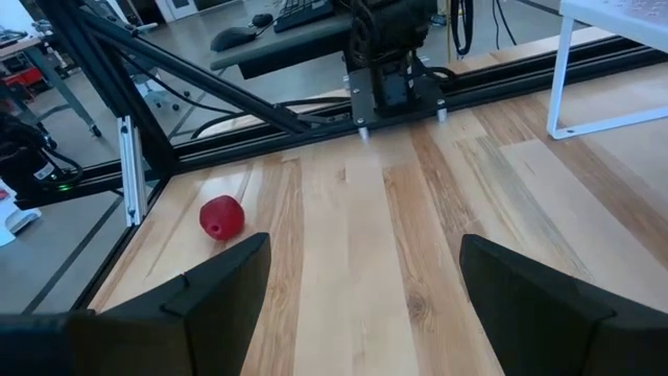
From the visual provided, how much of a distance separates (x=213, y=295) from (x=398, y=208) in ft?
0.93

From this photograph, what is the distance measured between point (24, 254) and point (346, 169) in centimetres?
248.7

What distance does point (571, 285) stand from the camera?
7.1 centimetres

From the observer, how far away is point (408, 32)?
39.7cm

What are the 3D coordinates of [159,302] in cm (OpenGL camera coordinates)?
(-3.2, -2.1, -6.2)

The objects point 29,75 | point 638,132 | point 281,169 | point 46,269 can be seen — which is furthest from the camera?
point 29,75

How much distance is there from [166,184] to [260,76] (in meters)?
0.40

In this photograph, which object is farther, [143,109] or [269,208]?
[143,109]

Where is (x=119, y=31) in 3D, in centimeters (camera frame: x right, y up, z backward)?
(-25.7, 18.7, -40.0)

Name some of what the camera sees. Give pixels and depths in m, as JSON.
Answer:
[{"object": "red fruit", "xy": [222, 216], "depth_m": 0.350}]

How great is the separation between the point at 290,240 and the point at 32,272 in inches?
87.78

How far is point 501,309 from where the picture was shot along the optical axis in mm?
84

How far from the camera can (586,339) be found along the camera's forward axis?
0.196 ft

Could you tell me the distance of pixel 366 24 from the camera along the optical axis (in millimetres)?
386

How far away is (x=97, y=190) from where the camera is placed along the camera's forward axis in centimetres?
53.8

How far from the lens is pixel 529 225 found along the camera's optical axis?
0.28 meters

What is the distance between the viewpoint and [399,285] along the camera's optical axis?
10.58 inches

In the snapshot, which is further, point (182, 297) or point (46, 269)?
point (46, 269)
